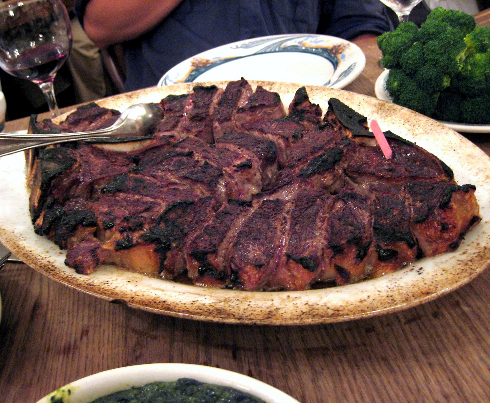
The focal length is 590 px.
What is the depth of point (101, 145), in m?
0.594
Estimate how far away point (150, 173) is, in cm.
55.2
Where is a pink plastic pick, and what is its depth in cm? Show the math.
Location: (380, 139)
Endpoints: (371, 119), (390, 158)
Apparent span = sqrt((390 - 371)**2 + (158 - 119)**2) = 43 px
Physical span ~ 3.8 cm
Distance = focal length * physical span / apparent span = 590 * 3.8 / 43 = 52.1 cm
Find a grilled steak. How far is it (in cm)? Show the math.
Location: (247, 195)
Endpoints: (31, 185), (477, 205)
Apparent span = sqrt((477 - 31)**2 + (205 - 185)**2) = 446 px
Physical span ~ 38.6 cm
Distance = focal length * physical span / apparent span = 590 * 38.6 / 446 = 51.1 cm
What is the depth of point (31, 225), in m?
0.543
